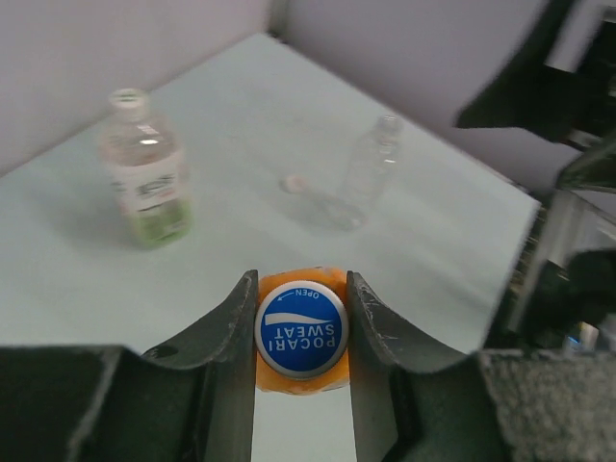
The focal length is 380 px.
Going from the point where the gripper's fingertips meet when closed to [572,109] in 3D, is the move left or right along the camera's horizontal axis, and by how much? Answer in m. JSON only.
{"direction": "right", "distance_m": 0.204}

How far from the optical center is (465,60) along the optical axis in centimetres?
71.5

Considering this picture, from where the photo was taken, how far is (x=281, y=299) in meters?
0.116

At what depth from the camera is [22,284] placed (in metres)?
0.469

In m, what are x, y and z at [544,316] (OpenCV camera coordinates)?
(0.361, 0.127, 0.578)

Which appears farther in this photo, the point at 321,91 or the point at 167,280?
the point at 321,91

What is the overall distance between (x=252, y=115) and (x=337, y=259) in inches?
12.89

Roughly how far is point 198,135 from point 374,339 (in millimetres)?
647

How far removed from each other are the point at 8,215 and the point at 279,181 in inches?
15.29

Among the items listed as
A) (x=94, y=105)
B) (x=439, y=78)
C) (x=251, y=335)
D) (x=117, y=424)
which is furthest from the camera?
(x=439, y=78)

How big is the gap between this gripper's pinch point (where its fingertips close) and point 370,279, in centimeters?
43.5

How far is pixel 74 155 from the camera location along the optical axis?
58.2 cm

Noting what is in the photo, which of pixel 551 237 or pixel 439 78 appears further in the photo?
pixel 439 78

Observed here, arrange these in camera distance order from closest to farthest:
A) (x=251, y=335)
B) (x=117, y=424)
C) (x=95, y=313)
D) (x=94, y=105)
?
1. (x=117, y=424)
2. (x=251, y=335)
3. (x=95, y=313)
4. (x=94, y=105)

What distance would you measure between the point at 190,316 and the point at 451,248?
429 millimetres

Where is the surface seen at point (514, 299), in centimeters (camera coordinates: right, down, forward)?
(33.2, 10.7, 61.0)

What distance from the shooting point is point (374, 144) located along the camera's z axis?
0.470 meters

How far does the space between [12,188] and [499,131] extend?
0.858m

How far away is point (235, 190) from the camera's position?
60.8cm

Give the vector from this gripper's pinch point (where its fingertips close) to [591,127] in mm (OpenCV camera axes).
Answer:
(215, -99, 134)

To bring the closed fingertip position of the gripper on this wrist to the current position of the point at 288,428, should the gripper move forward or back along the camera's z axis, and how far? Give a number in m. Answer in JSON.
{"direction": "back", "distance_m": 0.080}

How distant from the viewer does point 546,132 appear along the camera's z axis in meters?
0.304

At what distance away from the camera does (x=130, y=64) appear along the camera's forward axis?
0.622 metres

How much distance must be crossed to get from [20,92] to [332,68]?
62.2 centimetres

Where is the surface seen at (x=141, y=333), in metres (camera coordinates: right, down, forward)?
(-0.213, 0.124, 0.467)

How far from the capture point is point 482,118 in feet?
0.994
